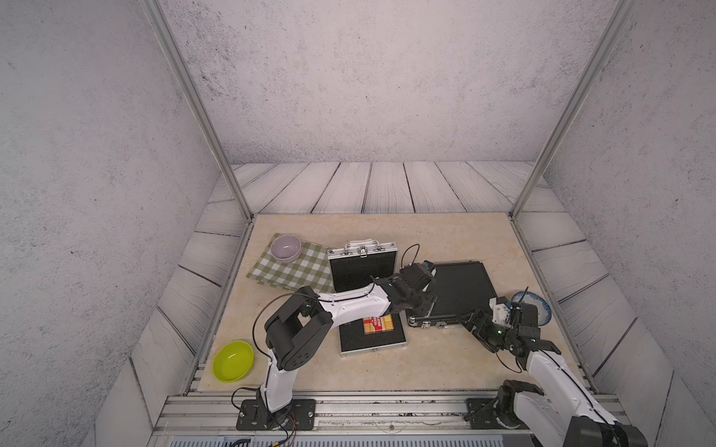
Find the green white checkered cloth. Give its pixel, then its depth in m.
(313, 268), 1.052 m
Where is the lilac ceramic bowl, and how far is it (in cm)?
(285, 249), 108.1 cm
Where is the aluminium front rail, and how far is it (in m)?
(338, 414), 0.758 m
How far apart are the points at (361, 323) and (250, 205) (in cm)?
72.7
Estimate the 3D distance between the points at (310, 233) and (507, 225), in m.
0.838
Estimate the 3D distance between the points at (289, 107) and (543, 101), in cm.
81.9
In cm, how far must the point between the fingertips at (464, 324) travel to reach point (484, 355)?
10.1
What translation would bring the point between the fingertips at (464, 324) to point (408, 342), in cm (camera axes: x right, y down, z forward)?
-17.1, 5.6, -0.1
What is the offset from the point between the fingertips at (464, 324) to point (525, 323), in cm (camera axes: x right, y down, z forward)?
8.0, -6.5, -19.3
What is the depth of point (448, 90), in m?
0.879
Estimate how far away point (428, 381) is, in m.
0.803
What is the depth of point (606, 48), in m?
0.766
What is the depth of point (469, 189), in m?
1.181
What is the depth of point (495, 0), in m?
0.717
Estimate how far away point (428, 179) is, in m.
1.137
